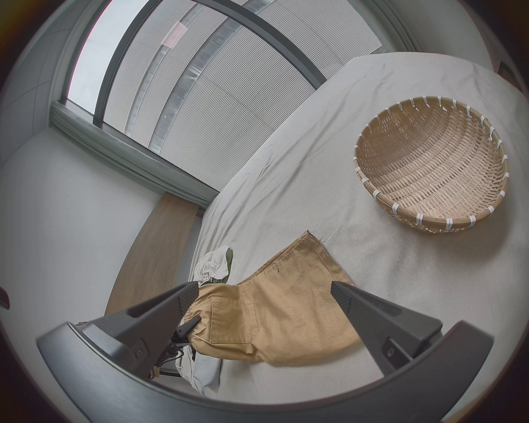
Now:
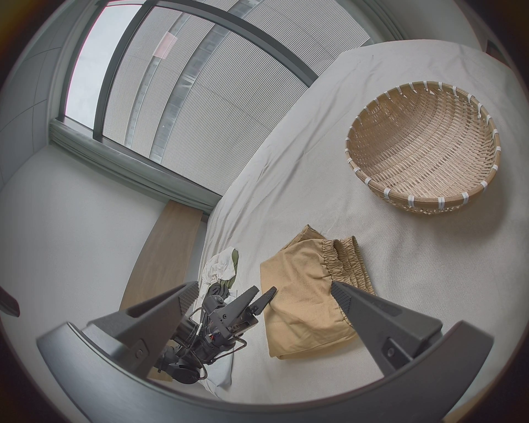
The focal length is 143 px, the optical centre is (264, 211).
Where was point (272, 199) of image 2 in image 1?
[272, 200]
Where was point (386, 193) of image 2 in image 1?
[394, 208]
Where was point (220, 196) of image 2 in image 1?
[217, 192]
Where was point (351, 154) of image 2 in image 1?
[359, 163]
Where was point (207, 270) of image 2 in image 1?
[199, 267]
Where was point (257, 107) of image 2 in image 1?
[262, 105]
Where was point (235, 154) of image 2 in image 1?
[235, 150]
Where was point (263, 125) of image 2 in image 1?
[267, 123]
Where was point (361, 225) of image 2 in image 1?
[363, 236]
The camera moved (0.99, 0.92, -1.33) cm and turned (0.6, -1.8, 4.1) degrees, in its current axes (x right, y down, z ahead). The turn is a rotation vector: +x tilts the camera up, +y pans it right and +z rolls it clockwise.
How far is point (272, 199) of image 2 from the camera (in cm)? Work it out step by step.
Same point in image 1: (272, 200)
Lens distortion: small
With the camera's turn undone = (272, 200) rotated by (-0.6, 1.8, -4.1) degrees = (276, 201)
Shift in x = 276 − 272 = 4 px, too small to triangulate
Estimated depth ≈ 54.6 cm
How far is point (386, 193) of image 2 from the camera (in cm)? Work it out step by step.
Same point in image 1: (394, 208)
Lens distortion: too large to triangulate
Estimated depth ≈ 14.8 cm
